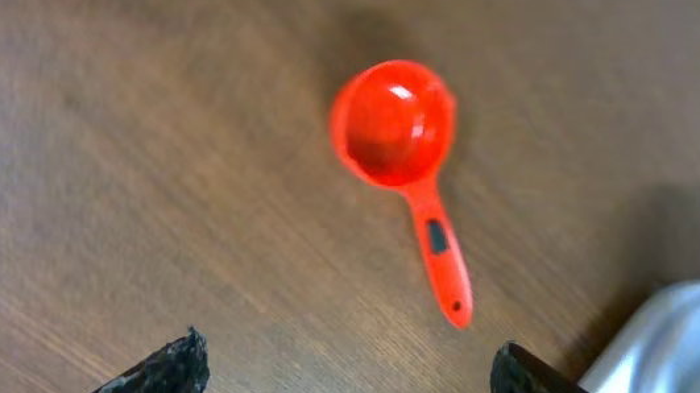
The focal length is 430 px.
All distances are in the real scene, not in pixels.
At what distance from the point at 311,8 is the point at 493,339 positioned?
213 millimetres

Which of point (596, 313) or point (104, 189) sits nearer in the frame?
point (104, 189)

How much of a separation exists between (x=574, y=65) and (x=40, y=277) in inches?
12.25

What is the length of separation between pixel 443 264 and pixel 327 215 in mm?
67

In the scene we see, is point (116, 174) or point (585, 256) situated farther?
point (585, 256)

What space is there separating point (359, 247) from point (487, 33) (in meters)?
0.14

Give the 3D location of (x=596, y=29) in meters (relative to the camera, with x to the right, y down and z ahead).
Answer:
(0.158, -0.107, 0.274)

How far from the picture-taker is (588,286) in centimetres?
27.5

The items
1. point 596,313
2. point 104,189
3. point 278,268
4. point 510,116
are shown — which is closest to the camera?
point 104,189

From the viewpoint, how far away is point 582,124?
10.68 inches

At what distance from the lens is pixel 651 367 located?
9.87 inches

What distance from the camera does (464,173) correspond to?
0.25 metres

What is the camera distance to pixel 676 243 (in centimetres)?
29.9

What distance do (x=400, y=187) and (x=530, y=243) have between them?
107 millimetres

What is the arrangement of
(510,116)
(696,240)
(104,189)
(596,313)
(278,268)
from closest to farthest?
(104,189) < (278,268) < (510,116) < (596,313) < (696,240)

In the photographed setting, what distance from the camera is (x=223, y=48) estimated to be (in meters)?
0.21

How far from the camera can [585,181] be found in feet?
0.90

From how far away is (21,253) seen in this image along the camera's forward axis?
0.18 m

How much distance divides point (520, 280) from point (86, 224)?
235 millimetres

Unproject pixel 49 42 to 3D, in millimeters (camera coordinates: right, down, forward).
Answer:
(-128, -65, 186)

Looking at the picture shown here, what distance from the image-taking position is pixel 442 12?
241 millimetres

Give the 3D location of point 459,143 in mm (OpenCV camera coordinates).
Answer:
(63, -30, 245)

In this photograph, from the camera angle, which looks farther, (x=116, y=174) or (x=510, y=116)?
(x=510, y=116)
